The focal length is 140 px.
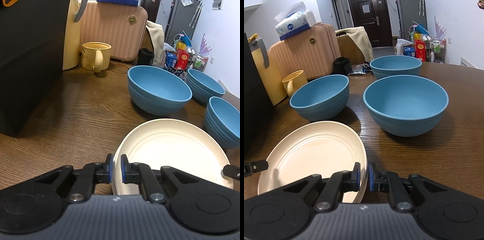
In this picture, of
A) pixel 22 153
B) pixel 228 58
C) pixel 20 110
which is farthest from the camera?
pixel 228 58

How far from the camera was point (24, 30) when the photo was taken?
146 millimetres

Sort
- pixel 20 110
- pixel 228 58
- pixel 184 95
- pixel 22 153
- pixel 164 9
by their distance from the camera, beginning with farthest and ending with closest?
pixel 164 9
pixel 228 58
pixel 184 95
pixel 20 110
pixel 22 153

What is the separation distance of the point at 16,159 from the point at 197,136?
31.9 centimetres

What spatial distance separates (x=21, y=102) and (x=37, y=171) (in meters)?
0.129

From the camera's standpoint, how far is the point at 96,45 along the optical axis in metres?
0.433

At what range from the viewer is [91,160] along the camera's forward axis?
20.4 centimetres

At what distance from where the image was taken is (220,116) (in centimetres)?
31.2

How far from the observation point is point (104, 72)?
42.2 cm

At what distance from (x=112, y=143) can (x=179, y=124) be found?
124 mm

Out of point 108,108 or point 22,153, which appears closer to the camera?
point 22,153

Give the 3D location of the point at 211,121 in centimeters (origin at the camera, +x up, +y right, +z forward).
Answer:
(-0.2, 19.4, 24.8)

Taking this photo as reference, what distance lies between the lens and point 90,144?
8.88 inches

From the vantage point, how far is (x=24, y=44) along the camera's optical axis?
164mm

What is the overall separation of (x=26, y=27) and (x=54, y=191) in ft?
0.786

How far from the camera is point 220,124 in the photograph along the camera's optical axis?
221 mm

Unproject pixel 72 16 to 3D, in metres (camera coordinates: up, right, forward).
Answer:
(0.287, -0.128, 0.282)

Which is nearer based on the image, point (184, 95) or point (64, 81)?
point (184, 95)

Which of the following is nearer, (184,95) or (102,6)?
(184,95)

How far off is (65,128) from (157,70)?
0.266m

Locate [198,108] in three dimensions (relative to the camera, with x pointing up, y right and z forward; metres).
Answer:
(0.035, 0.240, 0.372)

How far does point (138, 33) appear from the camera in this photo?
1.375ft

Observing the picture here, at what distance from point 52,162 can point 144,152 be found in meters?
0.144
